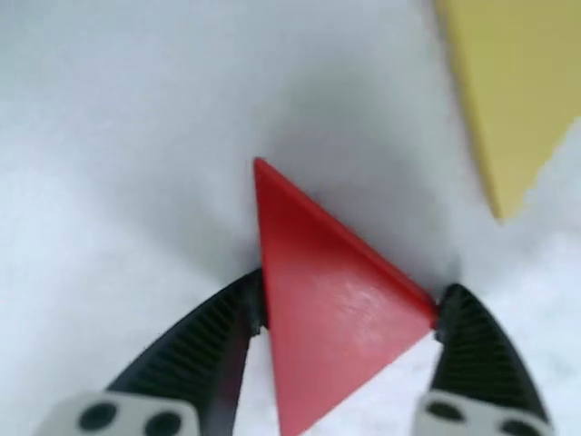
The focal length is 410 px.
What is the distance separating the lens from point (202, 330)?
0.098m

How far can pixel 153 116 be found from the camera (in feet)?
0.361

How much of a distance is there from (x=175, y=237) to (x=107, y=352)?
60 millimetres

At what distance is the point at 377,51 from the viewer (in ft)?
0.331

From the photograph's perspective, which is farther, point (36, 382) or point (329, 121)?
point (36, 382)

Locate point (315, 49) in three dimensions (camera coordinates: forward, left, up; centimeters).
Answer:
(10.1, -0.3, 4.2)

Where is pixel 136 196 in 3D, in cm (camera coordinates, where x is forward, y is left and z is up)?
(12.2, 4.9, 0.6)

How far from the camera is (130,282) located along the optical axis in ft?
0.449

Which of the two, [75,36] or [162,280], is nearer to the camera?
[75,36]

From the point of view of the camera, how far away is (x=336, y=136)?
0.111 meters

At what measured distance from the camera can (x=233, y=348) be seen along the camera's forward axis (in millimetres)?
101

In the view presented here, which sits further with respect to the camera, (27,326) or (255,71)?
(27,326)

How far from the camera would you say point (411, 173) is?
115 mm

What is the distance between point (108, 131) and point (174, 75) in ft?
0.083

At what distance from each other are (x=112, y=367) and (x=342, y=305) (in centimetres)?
9.5

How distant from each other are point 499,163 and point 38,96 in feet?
0.408

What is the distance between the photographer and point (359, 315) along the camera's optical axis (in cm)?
12.5
